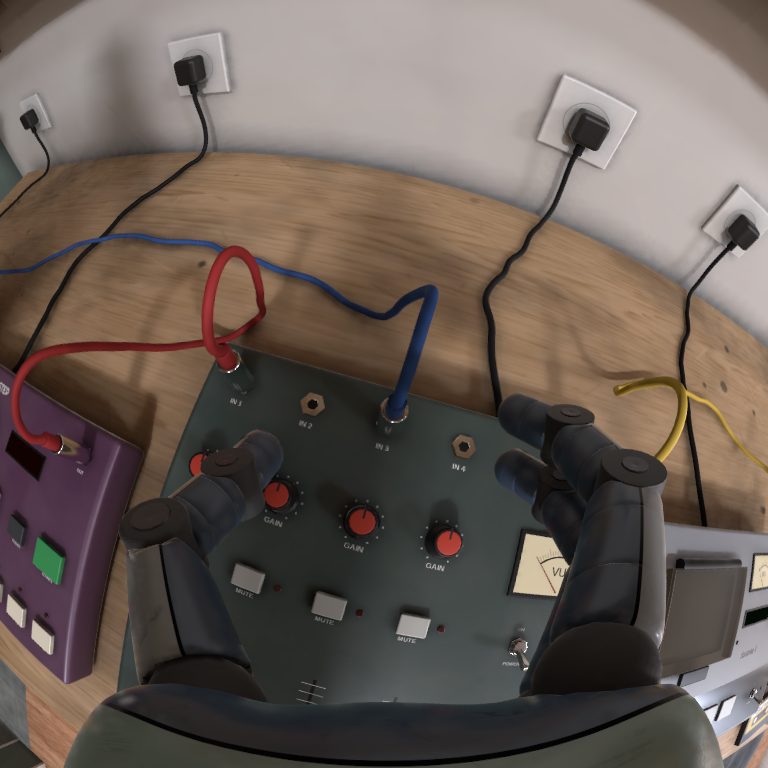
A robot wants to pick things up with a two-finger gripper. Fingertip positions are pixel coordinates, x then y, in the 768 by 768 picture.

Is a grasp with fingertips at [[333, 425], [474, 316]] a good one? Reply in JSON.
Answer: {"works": true}

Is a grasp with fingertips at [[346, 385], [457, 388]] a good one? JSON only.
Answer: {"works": true}

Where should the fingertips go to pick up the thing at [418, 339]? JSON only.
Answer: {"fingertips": [[380, 351], [441, 370]]}

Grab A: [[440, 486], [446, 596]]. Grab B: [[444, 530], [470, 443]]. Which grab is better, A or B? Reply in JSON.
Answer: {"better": "A", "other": "finger_hits_object"}

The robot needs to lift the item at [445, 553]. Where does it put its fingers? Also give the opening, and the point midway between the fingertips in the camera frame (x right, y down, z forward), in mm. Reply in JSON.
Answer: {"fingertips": [[432, 578], [449, 505]], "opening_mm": 40, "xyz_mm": [30, 82, 167]}

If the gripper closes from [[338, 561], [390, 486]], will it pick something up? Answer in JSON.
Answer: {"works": true}

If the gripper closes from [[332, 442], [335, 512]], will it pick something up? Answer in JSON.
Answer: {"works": false, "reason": "finger_hits_object"}

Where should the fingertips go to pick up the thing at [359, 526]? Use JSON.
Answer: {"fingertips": [[358, 486], [365, 557]]}

